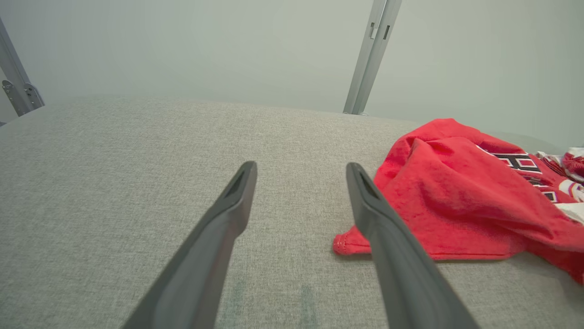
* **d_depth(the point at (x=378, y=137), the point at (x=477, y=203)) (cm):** 17.1
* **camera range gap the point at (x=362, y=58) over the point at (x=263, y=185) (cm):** 41.1
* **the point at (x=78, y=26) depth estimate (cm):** 54.6
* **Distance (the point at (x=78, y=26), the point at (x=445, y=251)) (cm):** 87.6
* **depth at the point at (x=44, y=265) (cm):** 14.6
